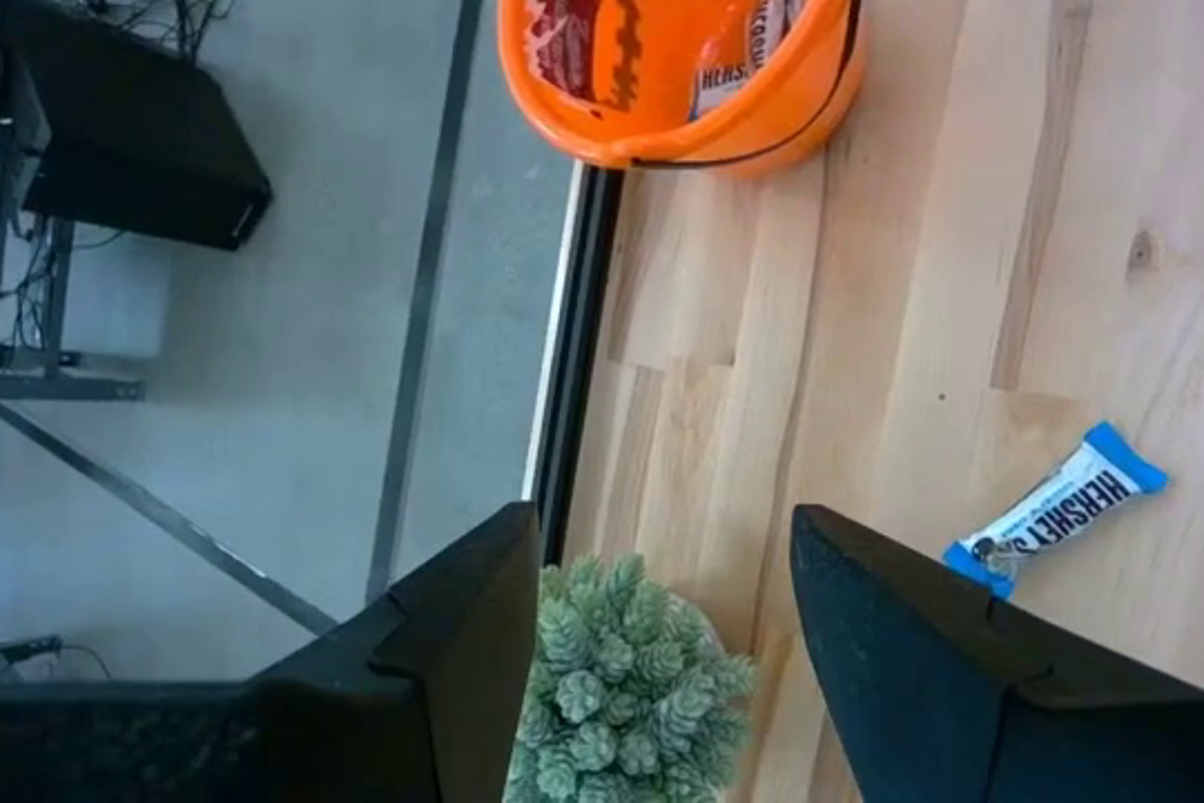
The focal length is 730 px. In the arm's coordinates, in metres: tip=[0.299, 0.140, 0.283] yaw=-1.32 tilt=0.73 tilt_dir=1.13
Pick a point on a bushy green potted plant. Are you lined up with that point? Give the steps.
Bushy green potted plant: at (629, 683)
Where the gripper would land if it went straight down: (969, 494)
Error right in the picture ≈ -0.131 m
Error up in the picture ≈ -0.086 m
Picture right, in the arm's axes = (cos(yaw), sin(yaw)) = (cos(-1.32), sin(-1.32)) = (0.248, -0.969)
Picture up, in the arm's axes = (-sin(yaw), cos(yaw)) = (0.969, 0.248)
Move = error right × picture right + error up × picture up = -0.131 × (0.248, -0.969) + (-0.086) × (0.969, 0.248) = (-0.116, 0.106) m
New position = tip + move = (0.299, 0.140) + (-0.116, 0.106) = (0.183, 0.246) m
Length of the move = √((-0.116)² + 0.106²) = 0.157 m
Lined up (within 0.02 m)? 0.157 ≥ 0.02, so no
